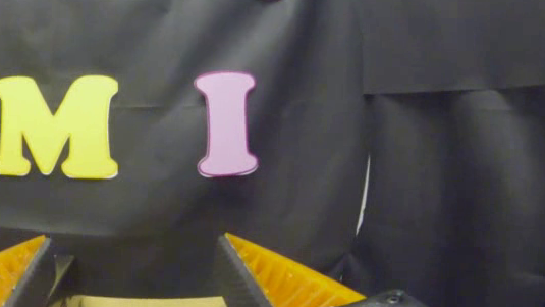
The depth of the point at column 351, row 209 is 100 centimetres.
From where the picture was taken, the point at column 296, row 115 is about 92 centimetres away.
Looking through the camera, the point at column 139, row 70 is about 77 centimetres away.
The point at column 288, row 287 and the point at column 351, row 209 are 93 centimetres apart.
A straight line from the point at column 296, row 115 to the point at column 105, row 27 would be 59 centimetres long.
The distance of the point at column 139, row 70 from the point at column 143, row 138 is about 20 centimetres.
